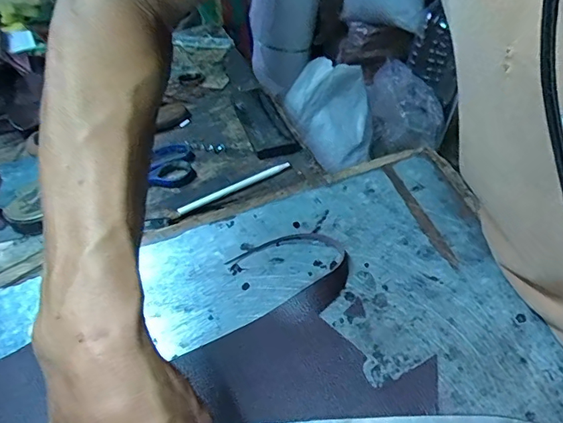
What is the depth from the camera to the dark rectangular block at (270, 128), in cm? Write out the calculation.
Edges: (239, 91), (281, 155)
True size parallel to the image plane ≈ 10.6 cm
Size in pixels = sqrt((281 - 239)^2 + (155 - 91)^2) = 77 px
Focal length ≈ 470 px
Distance = focal length * true size / size in pixels = 470 * 10.6 / 77 = 64.7 cm
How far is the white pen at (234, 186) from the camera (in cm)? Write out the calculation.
Edges: (177, 213), (290, 164)
True size parallel to the image plane ≈ 14.4 cm
Size in pixels = sqrt((290 - 177)^2 + (213 - 164)^2) = 123 px
Distance = focal length * true size / size in pixels = 470 * 14.4 / 123 = 55.0 cm
